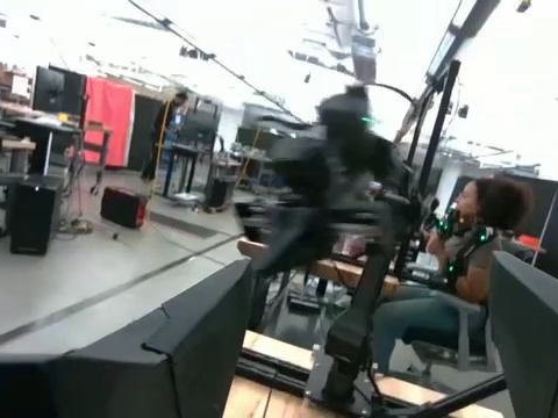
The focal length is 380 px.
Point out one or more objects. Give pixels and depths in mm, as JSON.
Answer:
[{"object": "seated person", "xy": [472, 261], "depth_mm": 1696}]

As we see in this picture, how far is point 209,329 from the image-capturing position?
0.260ft

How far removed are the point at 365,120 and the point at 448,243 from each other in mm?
1651

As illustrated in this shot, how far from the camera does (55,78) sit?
3988 mm

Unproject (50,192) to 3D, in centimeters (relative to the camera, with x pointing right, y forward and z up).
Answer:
(-183.1, 318.6, 13.5)

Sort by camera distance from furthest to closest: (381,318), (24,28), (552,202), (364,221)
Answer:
(24,28)
(552,202)
(381,318)
(364,221)

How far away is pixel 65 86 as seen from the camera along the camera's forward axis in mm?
4075

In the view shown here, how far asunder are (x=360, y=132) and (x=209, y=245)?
4063 mm

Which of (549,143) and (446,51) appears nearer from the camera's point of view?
(446,51)

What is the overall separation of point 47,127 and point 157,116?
186.9 cm

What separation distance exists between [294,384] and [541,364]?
2.379ft

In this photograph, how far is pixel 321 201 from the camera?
15.20 inches

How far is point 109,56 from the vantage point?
530.6 cm

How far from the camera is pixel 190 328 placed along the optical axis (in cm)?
7.2

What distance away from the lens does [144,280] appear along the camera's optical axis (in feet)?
10.31

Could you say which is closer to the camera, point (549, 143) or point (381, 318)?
point (381, 318)

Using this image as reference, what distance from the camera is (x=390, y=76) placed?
16.187 ft

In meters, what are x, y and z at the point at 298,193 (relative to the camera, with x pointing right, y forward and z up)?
(0.021, 0.404, 0.017)
